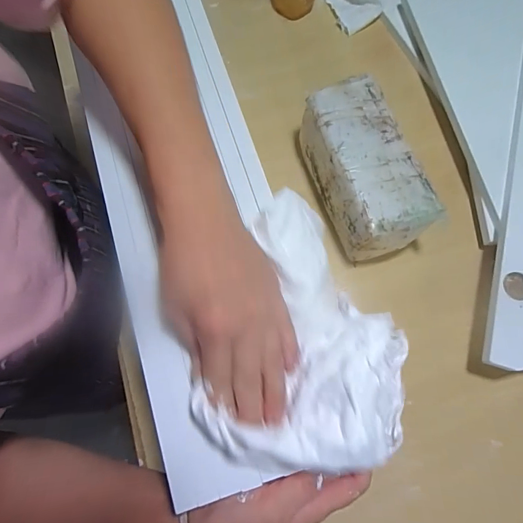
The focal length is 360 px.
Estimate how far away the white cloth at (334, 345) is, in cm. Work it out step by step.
Endpoints: (288, 188), (288, 474)
Actual size ≈ 21.0 cm
Size in pixels = 474 - 188 = 286 px
Depth = focal length * actual size / size in pixels = 360 * 21.0 / 286 = 26.4 cm
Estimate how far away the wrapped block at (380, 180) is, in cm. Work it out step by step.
Endpoints: (329, 85), (402, 248)
Actual size ≈ 23.7 cm
Size in pixels = sqrt((402 - 329)^2 + (248 - 85)^2) = 179 px
Depth = focal length * actual size / size in pixels = 360 * 23.7 / 179 = 47.7 cm
